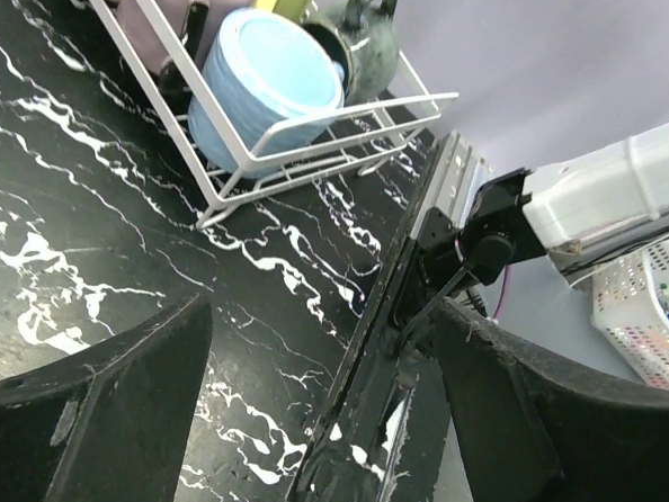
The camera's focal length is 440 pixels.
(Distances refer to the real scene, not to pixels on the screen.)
A straight line from the point at <17, 477> to the point at <478, 215> would be 40.8 cm long.
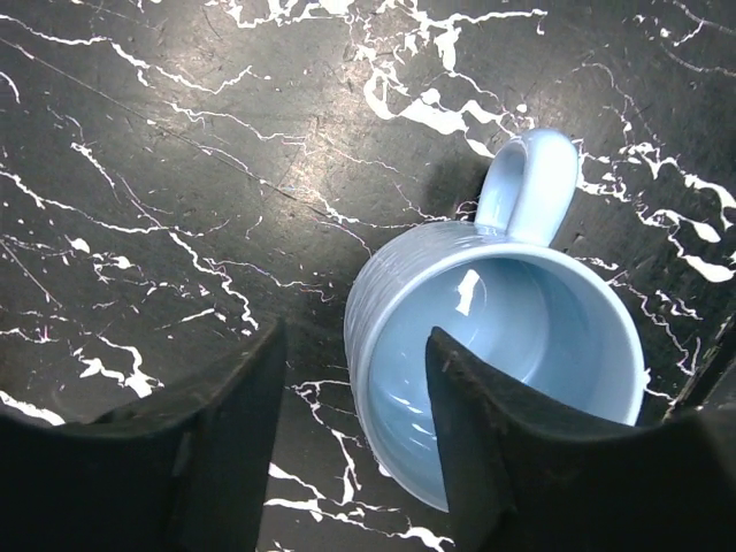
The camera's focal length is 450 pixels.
A straight line from the point at <169, 267> to the point at <526, 414> would be 19.1 cm long.
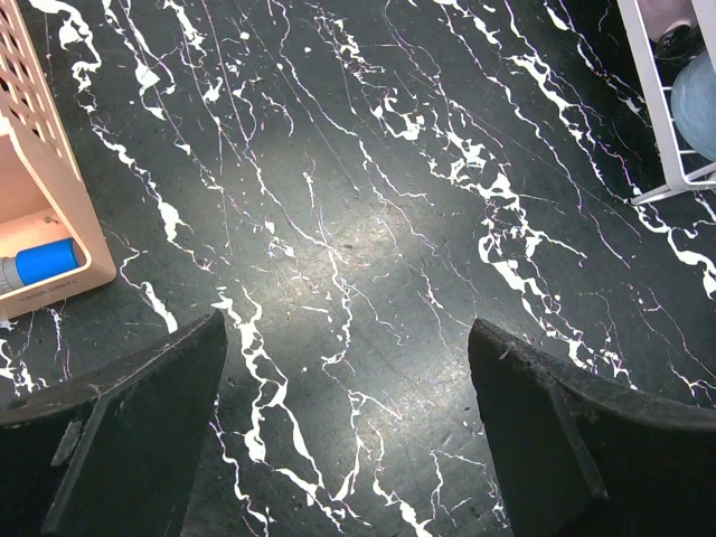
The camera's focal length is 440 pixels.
A straight line from the point at <245, 144> to the point at <496, 169> would be 19.4 cm long.
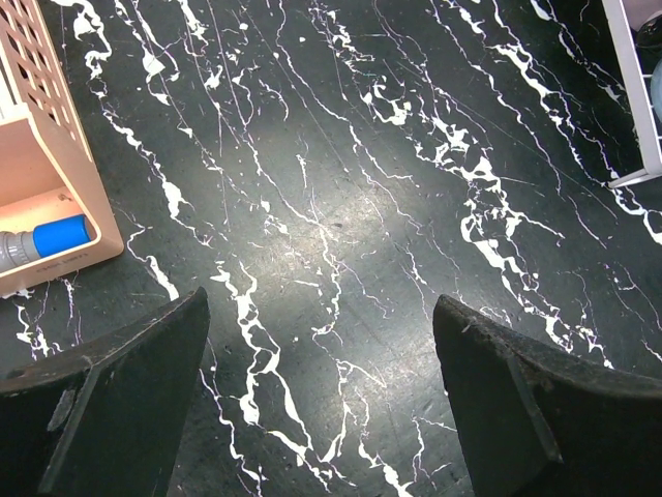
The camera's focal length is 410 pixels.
A straight line from the point at <334, 32> to the point at <277, 475> would be 34.7 cm long.
